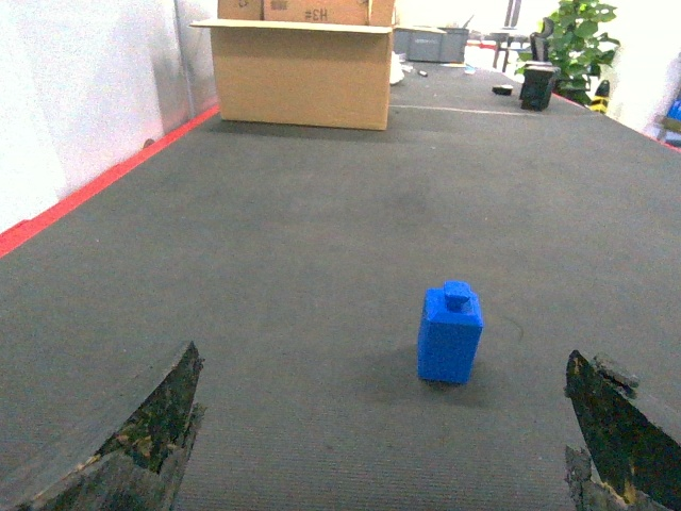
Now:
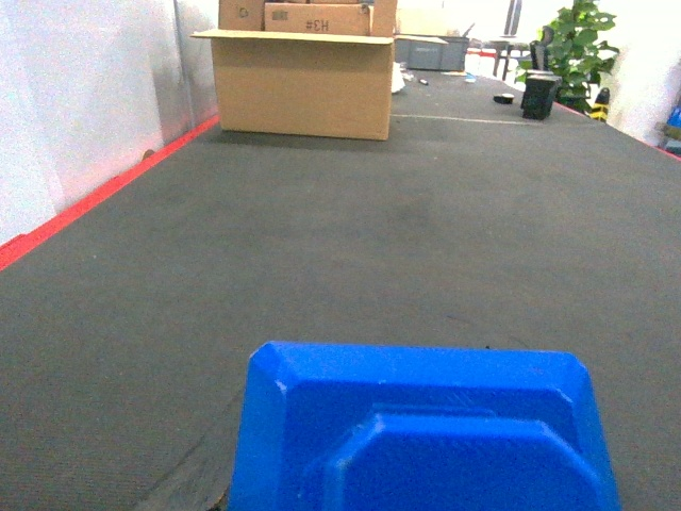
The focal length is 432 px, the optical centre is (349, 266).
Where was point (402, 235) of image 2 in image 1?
[399, 221]
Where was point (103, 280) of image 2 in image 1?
[106, 263]
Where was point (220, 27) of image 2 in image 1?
[220, 16]
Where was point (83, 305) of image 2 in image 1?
[86, 286]
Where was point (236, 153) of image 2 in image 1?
[236, 143]
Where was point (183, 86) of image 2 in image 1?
[183, 76]
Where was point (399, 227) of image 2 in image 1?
[396, 213]
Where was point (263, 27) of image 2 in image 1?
[262, 16]
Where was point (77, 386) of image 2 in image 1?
[82, 362]
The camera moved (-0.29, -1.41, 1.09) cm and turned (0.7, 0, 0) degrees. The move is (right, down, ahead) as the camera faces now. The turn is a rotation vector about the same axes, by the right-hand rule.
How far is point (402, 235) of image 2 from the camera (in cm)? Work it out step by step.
Match in image 1: (399, 221)
Lens distortion: small
Corrected for the turn = (399, 221) rotated by (-0.7, 0, 0) degrees = (399, 226)
Shift in y = 226 - 235 = -9 px, too small to triangulate
Estimated depth ≈ 66.8 cm
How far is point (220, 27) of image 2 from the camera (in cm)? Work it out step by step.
Match in image 1: (220, 16)
Lens distortion: small
Corrected for the turn = (220, 16) rotated by (-0.7, 0, 0) degrees = (221, 23)
Shift in y = 23 - 27 = -4 px, too small to triangulate
Estimated depth ≈ 109.9 cm
